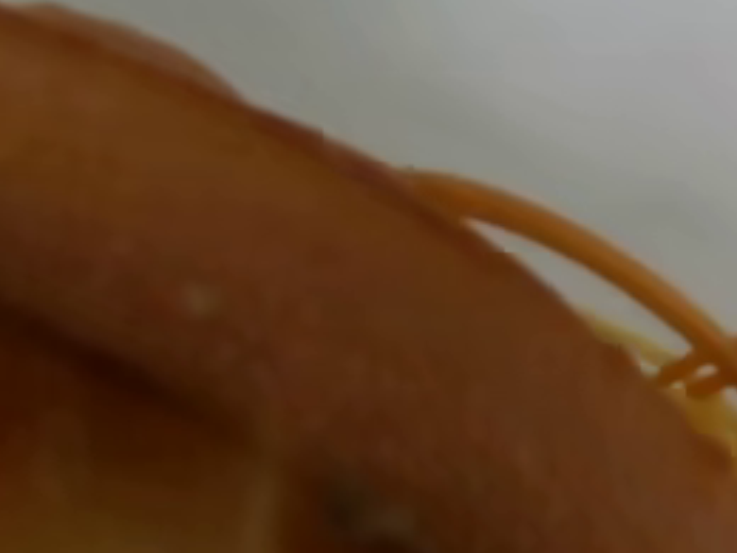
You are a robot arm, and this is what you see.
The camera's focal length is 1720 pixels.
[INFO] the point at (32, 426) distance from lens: 85 mm
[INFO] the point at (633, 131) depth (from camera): 208 mm
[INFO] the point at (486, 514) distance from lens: 82 mm
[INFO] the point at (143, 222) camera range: 85 mm
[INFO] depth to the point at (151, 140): 89 mm
